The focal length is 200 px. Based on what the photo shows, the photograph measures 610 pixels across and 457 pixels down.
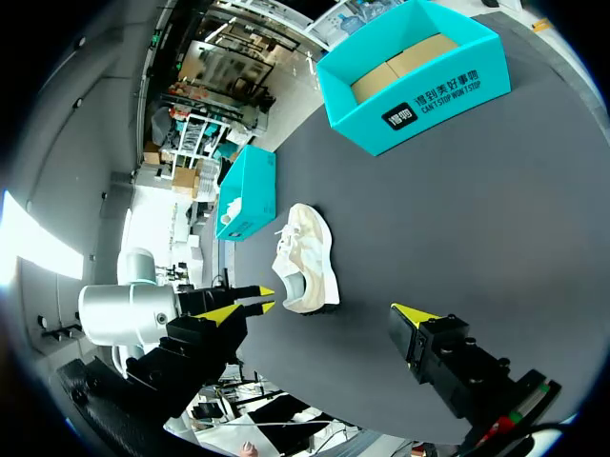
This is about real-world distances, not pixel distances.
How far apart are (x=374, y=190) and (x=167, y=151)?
4.399 m

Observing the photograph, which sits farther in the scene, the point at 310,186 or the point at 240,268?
the point at 240,268

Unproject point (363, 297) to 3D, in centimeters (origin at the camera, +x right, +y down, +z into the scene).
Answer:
(9.6, 13.3, 40.1)

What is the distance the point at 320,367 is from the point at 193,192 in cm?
294.0

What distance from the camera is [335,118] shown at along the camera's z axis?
33.7 cm

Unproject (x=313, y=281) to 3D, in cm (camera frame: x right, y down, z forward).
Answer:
(-1.1, 10.1, 42.5)

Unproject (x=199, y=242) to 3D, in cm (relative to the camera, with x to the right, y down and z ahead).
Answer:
(-151.9, 10.0, 224.4)

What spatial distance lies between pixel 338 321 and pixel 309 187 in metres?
0.384

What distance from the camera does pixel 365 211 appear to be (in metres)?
0.425

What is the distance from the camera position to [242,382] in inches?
68.27

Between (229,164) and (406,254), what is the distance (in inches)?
72.48

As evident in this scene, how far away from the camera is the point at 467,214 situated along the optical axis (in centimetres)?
26.1

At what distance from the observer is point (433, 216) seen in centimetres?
31.0

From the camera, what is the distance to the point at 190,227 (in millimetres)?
3996

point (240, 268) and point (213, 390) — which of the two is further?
point (213, 390)

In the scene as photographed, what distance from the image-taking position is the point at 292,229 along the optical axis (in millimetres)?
473

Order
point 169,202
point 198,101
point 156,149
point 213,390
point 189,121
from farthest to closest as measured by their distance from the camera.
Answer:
1. point 169,202
2. point 156,149
3. point 189,121
4. point 198,101
5. point 213,390

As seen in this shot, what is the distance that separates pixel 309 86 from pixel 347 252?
9.239ft

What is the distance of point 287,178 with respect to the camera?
69.2cm

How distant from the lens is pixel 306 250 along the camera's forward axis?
0.445 meters

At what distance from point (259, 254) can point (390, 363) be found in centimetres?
63.2

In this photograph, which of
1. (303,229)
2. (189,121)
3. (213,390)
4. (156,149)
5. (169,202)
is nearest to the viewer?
(303,229)

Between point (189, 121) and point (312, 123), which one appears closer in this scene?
point (312, 123)
